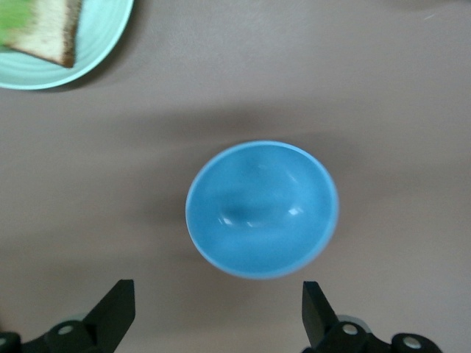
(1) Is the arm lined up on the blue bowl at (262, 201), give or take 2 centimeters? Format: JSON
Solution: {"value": false}
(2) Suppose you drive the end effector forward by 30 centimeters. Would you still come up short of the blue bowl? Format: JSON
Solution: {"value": false}
